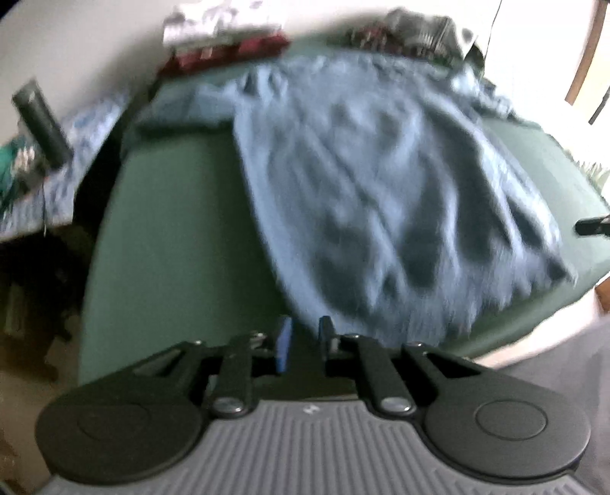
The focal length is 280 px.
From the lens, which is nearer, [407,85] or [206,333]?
[206,333]

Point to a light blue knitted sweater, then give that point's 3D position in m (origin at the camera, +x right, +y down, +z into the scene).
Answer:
[381, 190], at (0.071, -0.067, 0.284)

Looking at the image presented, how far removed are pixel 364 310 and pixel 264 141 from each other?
237 mm

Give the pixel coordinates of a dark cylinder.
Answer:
(41,126)

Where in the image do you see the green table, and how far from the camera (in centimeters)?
(171, 248), 25.3 centimeters

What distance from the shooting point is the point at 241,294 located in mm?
230

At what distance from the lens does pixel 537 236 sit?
0.801 ft

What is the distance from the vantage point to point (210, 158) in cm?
31.8

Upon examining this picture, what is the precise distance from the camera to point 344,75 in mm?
429

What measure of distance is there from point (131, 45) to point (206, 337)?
76.2 cm

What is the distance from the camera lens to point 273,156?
0.312 meters

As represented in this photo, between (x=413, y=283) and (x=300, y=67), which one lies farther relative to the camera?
(x=300, y=67)

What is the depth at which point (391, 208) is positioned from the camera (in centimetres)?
27.2

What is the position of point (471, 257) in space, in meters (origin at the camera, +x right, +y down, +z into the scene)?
(0.145, 0.003, 0.233)

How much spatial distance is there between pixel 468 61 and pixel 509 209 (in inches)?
19.90

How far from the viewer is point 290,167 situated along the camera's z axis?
30.3cm

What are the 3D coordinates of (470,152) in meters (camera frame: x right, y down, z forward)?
(0.205, -0.134, 0.312)

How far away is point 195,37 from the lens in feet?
1.301

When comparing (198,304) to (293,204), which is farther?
(293,204)

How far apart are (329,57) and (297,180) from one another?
15.44 inches
